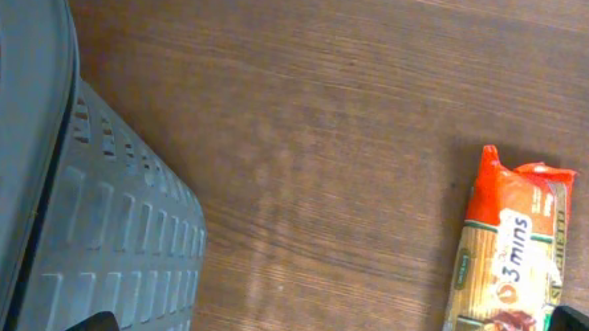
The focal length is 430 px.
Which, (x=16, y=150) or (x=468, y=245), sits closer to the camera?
(x=16, y=150)

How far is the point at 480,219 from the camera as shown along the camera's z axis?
327mm

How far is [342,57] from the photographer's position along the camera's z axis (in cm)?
42.2

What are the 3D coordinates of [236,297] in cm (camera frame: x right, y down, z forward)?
(-4.9, 11.5, 37.5)

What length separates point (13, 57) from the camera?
0.13 metres

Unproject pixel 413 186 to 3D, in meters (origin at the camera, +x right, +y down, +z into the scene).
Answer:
(0.107, 0.019, 0.379)

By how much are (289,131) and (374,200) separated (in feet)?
0.34

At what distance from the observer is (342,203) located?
0.38m

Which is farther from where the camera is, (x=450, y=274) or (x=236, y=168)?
(x=236, y=168)

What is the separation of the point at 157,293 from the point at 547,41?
40.5 cm

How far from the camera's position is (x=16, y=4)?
0.450ft

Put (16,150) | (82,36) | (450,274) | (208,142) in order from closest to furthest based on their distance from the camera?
(16,150)
(450,274)
(208,142)
(82,36)

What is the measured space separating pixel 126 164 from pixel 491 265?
26.3cm

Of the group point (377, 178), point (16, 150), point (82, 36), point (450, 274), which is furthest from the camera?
point (82, 36)

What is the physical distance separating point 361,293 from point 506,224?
13.1cm

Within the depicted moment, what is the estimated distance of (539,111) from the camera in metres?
0.38

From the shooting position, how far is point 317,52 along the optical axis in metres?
0.43

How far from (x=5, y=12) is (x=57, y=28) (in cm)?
1.6

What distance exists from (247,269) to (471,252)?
0.623ft

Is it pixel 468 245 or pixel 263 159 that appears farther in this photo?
pixel 263 159

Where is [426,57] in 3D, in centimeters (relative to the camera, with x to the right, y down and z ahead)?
(12.8, -10.5, 41.0)

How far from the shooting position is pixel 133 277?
229 mm

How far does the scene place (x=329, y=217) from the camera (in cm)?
38.2
